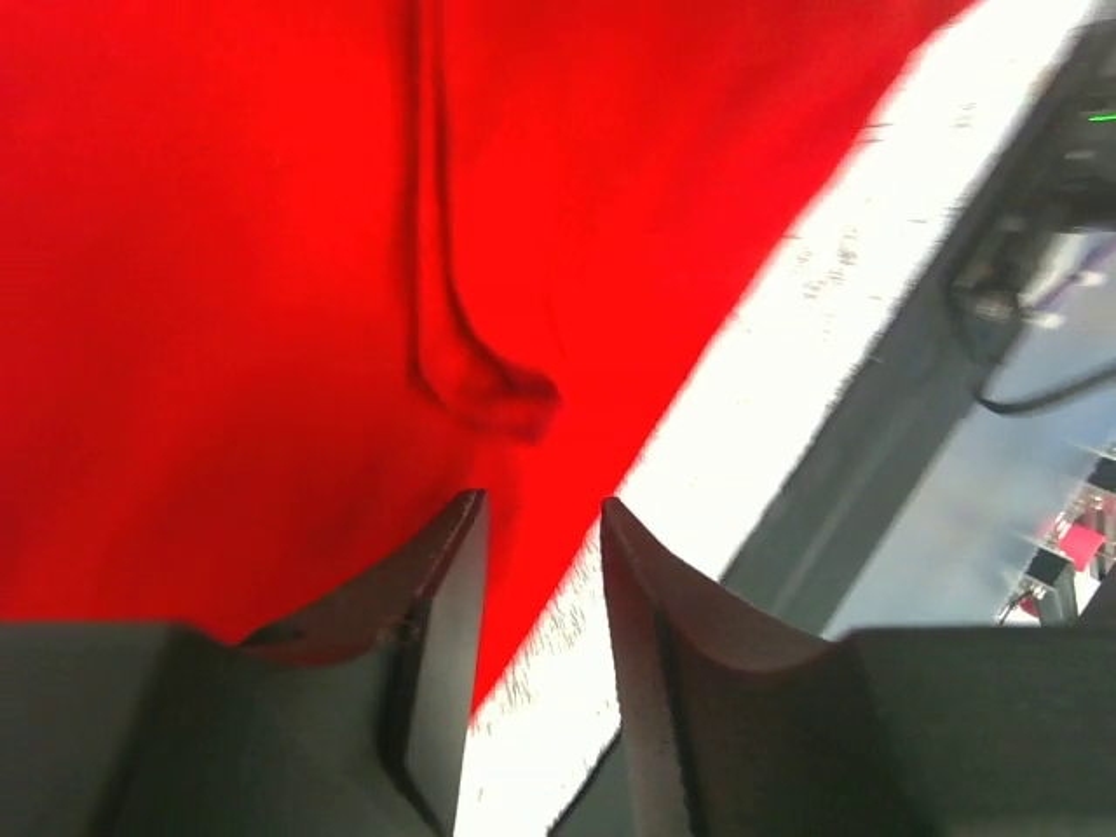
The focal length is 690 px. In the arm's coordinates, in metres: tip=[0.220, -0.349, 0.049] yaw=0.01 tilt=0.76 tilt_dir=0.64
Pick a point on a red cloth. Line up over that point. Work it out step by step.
Red cloth: at (351, 260)
Spot straight below the gripper: (456, 447)
Gap right in the picture ≈ -0.023 m
Gap up in the picture ≈ 0.050 m
Picture right, in the arm's axes = (cos(yaw), sin(yaw)) = (cos(0.01), sin(0.01)) = (1.000, 0.010)
Picture up, in the arm's axes = (-sin(yaw), cos(yaw)) = (-0.010, 1.000)
Move = gap right × picture right + gap up × picture up = -0.023 × (1.000, 0.010) + 0.050 × (-0.010, 1.000) = (-0.024, 0.050) m
Goal = tip + move = (0.220, -0.349) + (-0.024, 0.050) = (0.196, -0.299) m
Distance to move = √((-0.024)² + 0.050²) = 0.055 m
Lined up before the move (within 0.02 m)? 0.055 ≥ 0.02, so no
